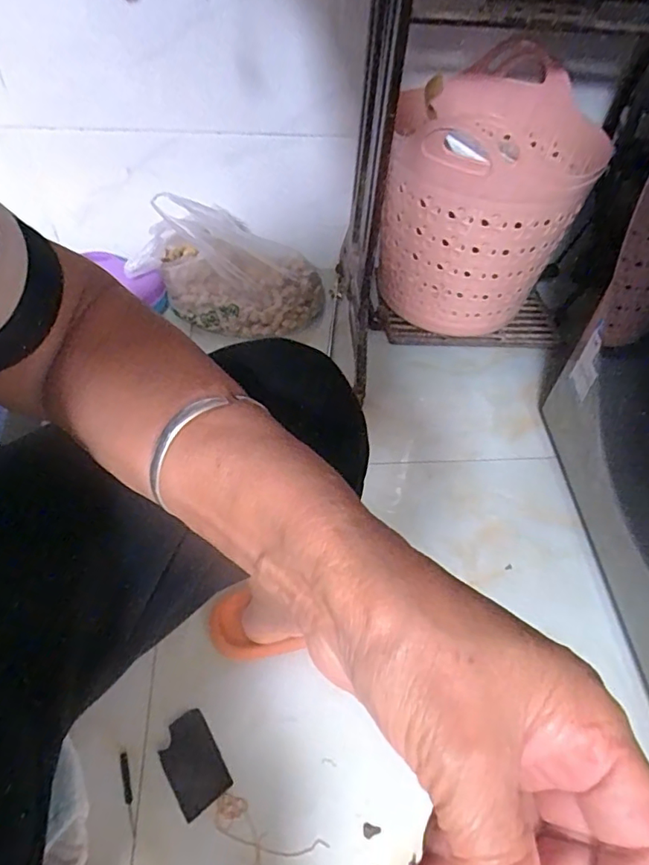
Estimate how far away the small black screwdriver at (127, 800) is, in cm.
53.3
